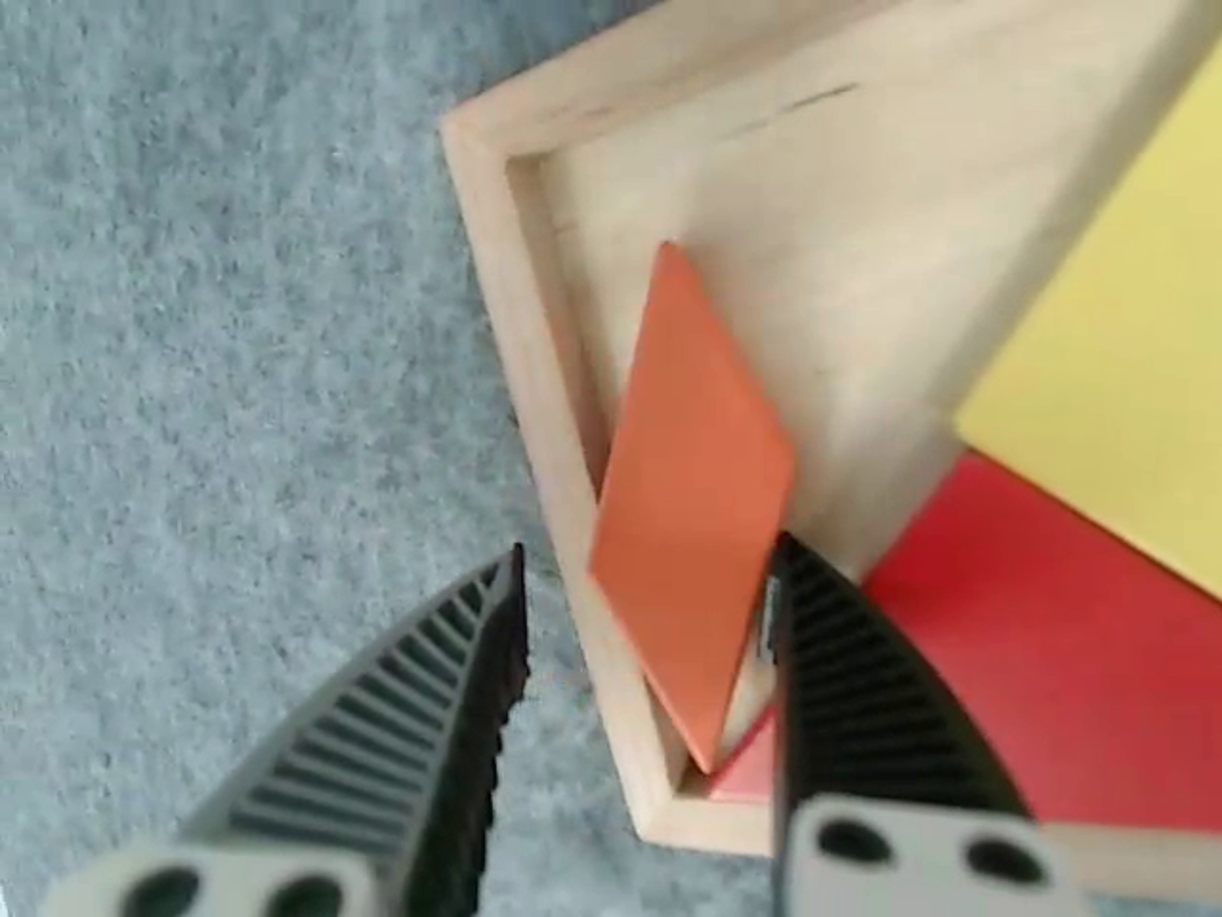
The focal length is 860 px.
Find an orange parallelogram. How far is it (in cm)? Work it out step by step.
Location: (692, 497)
Edge pixels: (599, 500), (783, 518)
Apparent span = √((783 - 599)² + (518 - 500)²) = 185 px
Real span ≈ 2.9 cm
Distance from the camera = focal length × real span / apparent span = 860 × 2.9 / 185 = 13.5 cm
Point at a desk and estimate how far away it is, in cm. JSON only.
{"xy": [193, 383], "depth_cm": 20.1}
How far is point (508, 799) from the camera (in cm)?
17.8
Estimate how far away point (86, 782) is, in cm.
27.0
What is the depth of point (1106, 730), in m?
0.115
